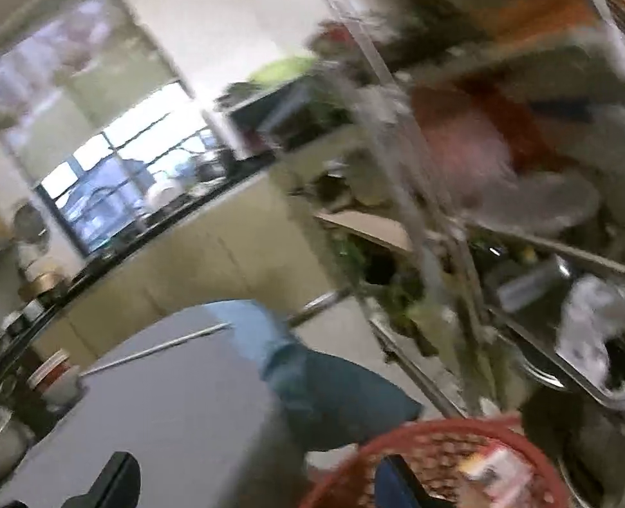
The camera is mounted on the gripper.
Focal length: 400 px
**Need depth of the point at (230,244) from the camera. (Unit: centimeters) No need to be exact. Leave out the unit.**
177

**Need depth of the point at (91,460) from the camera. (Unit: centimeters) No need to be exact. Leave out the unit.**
46

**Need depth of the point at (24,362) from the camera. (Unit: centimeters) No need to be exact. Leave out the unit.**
117

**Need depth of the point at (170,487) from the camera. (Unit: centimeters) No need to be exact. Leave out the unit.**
33

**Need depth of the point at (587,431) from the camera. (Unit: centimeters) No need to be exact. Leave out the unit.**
48

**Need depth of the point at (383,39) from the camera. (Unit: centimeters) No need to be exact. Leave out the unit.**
48

